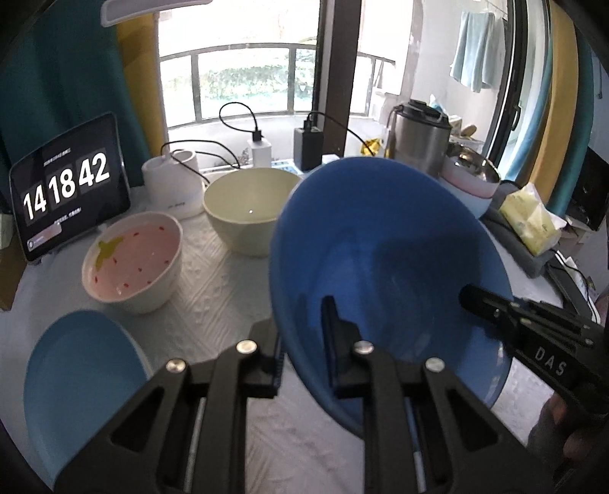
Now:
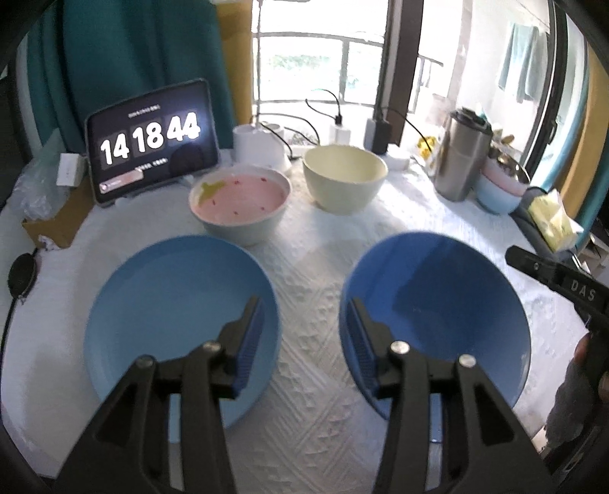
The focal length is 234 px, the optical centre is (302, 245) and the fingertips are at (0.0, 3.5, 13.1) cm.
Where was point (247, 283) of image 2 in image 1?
[131, 365]
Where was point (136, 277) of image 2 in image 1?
[50, 356]
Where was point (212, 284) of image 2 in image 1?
[111, 364]
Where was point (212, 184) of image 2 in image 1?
[109, 241]
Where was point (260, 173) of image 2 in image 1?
[158, 220]
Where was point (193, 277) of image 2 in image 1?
[95, 355]
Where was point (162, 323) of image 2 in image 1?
[80, 404]
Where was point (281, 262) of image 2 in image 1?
[182, 332]
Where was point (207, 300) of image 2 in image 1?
[109, 380]
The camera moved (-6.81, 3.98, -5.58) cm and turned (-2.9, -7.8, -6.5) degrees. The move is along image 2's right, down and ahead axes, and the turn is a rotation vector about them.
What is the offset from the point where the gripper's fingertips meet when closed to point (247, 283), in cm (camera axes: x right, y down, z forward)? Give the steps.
In image 1: (131, 365)
Lens distortion: too large to triangulate
Depth ≈ 20.3 cm
Right of the camera ≈ -4.9 cm
Down from the camera ≈ 3.4 cm
From the fingertips = (right, down, depth) - fingertips = (-4.9, 3.4, 20.3) - (0.0, 3.5, 13.1) = (-4.9, -0.1, 7.2) cm
Between the fingers? no
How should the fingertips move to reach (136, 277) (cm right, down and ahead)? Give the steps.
In image 1: (50, 356)
Lens distortion: too large to triangulate
Depth ≈ 19.7 cm
Right of the camera ≈ -17.4 cm
Down from the camera ≈ 3.4 cm
From the fingertips = (right, down, depth) - fingertips = (-17.4, 3.4, 19.7) - (0.0, 3.5, 13.1) = (-17.4, -0.1, 6.6) cm
Between the fingers? no
